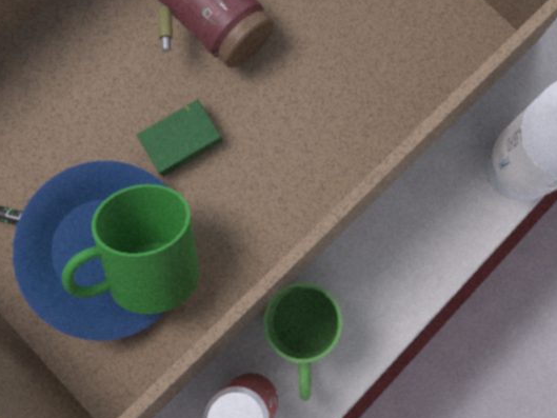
Give me the depth of the mug @ column 302, row 327. ~75.1cm.
Give me the range from the camera to the surface at column 380, row 261. ~75.8cm.
Depth of the surface at column 59, row 266 from the viewer? ~72.1cm.
If I drew a straight line from the mug @ column 302, row 327 to the plug @ column 165, row 27, how long would it be? ~32.4cm.
How much distance separates the camera from the plug @ column 165, row 27? ~74.1cm.
How far are the surface at column 59, row 266 and the surface at column 346, row 128 from each other? ~31.0cm.
Report the depth value at the surface at column 114, row 212. ~70.1cm.
Please report the distance between the lens and the surface at column 346, row 128. ~77.4cm.
